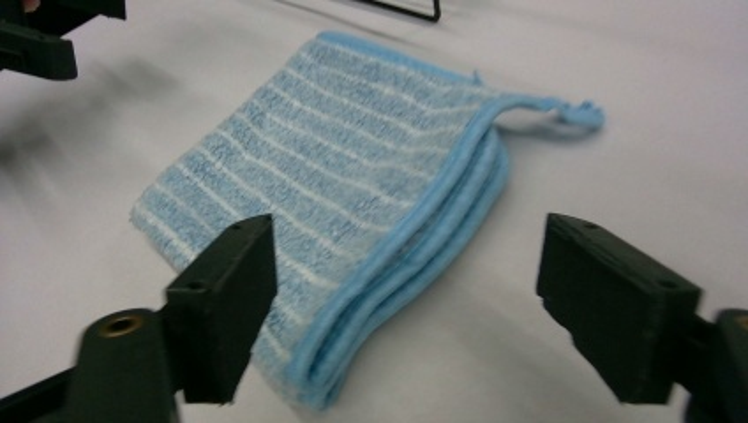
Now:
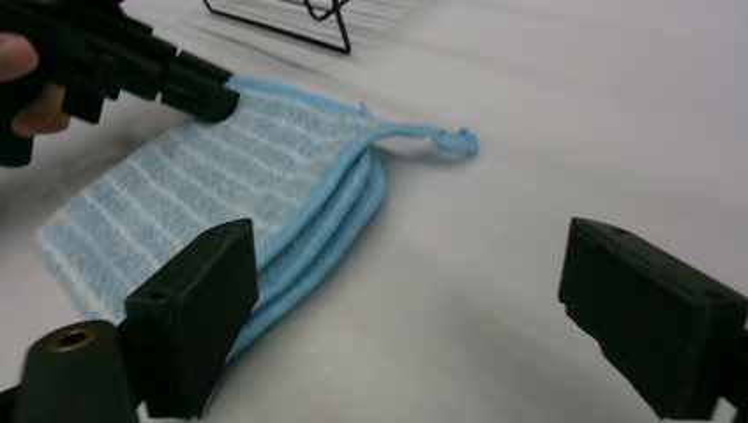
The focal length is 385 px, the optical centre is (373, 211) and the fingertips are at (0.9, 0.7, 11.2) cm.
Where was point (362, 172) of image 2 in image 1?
[492, 145]
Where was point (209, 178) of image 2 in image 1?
[311, 151]
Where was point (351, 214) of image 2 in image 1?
[483, 190]
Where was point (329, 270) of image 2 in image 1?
[460, 250]
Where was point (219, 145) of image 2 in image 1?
[315, 115]
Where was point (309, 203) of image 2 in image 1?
[444, 176]
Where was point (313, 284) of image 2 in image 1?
[445, 264]
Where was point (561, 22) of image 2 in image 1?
out of view
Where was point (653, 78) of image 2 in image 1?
out of view
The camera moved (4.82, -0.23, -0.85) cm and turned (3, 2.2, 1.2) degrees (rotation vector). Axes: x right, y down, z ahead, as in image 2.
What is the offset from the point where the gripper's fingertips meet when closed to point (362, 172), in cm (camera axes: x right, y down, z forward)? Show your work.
In image 1: (492, 145)
Lens distortion: small
Without the rotation = (492, 145) rotated by (-3, -2.2, -1.2) degrees = (474, 164)
Parallax in x = 474 − 362 = 112 px
Pixels from centre = 474 − 373 = 101 px
Depth = (focal length × move right − pixels from centre × move ahead) ÷ parallax = (385 × 4.82 − 101 × (-0.85)) ÷ 112 = (1855.7 − (-85.85)) ÷ 112 = 1941.55 ÷ 112 = 17.3 cm
Right of the camera = (x − centre x) × depth ÷ focal length = (362 − 373) × 17.3 ÷ 385 = -0.5 cm
Down from the camera = (y − centre y) × depth ÷ focal length = (172 − 211) × 17.3 ÷ 385 = -1.8 cm
Offset = (right, down, depth) − fingertips = (-0.5, -1.8, 17.3) − (0.9, 0.7, 11.2) = (-1.4, -2.5, 6.1) cm
Would the fingertips close on that exact spot? no
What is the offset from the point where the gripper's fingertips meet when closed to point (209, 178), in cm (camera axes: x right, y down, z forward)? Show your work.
In image 1: (311, 151)
Lens distortion: small
Without the rotation = (311, 151) rotated by (-3, -2.2, -1.2) degrees = (295, 173)
Parallax in x = 295 − 209 = 86 px
Pixels from centre = 295 − 373 = -78 px
Depth = (focal length × move right − pixels from centre × move ahead) ÷ parallax = (385 × 4.82 − (-78) × (-0.85)) ÷ 86 = (1855.7 − 66.3) ÷ 86 = 1789.4 ÷ 86 = 20.8 cm
Right of the camera = (x − centre x) × depth ÷ focal length = (209 − 373) × 20.8 ÷ 385 = -8.9 cm
Down from the camera = (y − centre y) × depth ÷ focal length = (178 − 211) × 20.8 ÷ 385 = -1.8 cm
Offset = (right, down, depth) − fingertips = (-8.9, -1.8, 20.8) − (0.9, 0.7, 11.2) = (-9.8, -2.5, 9.6) cm
Would the fingertips close on that exact spot? no
